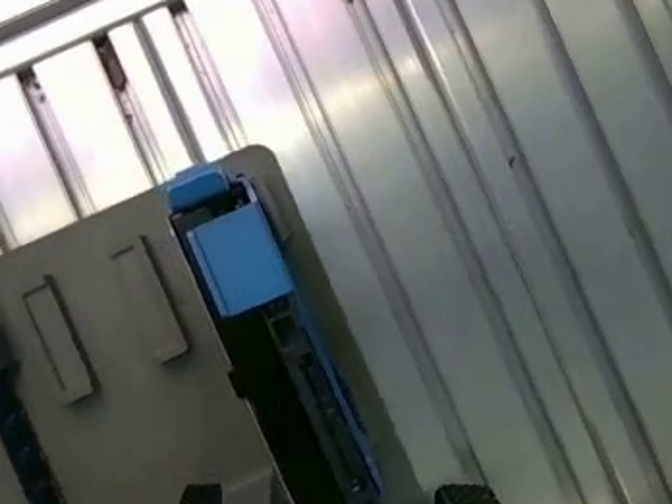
* **which farther the spot at pixel 645,263 vs the spot at pixel 286,333:** spot at pixel 645,263
* **range to the spot at pixel 80,398 (m):** 0.349
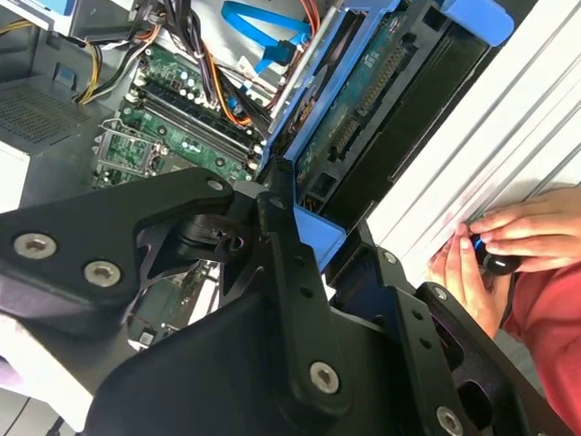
* **which farther the spot at pixel 342,224 vs the spot at pixel 221,232:** spot at pixel 342,224
* **range to the spot at pixel 505,343 (m):** 0.866
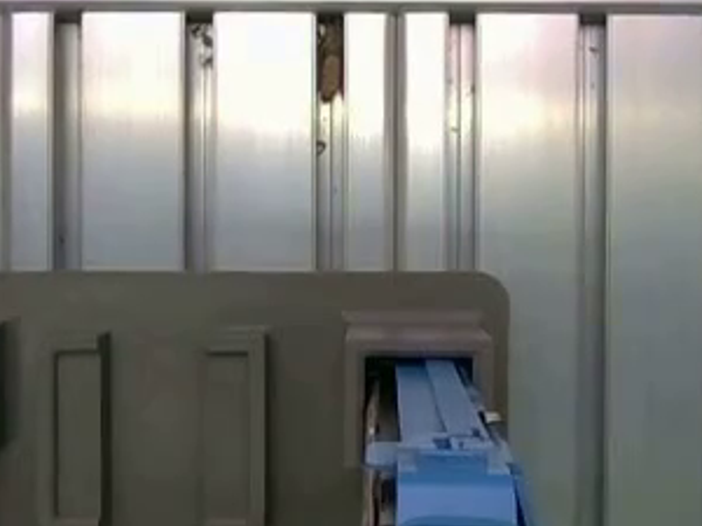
* **range to the spot at pixel 574,496 (m):** 0.286
